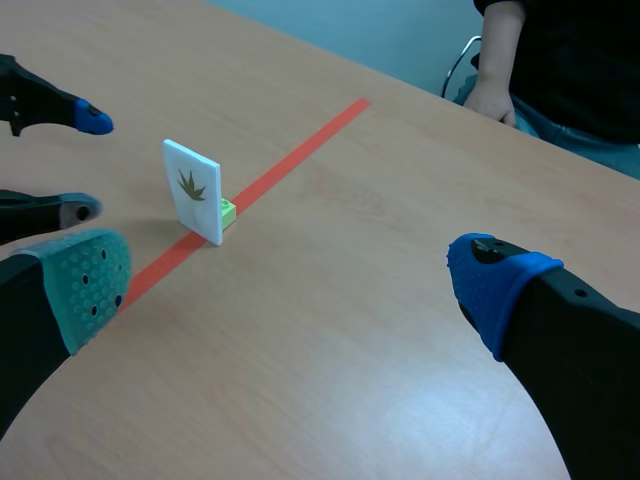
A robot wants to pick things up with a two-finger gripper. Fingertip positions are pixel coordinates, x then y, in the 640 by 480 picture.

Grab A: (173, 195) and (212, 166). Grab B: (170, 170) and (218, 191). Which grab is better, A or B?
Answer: A

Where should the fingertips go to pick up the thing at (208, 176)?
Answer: [[159, 164], [231, 198]]

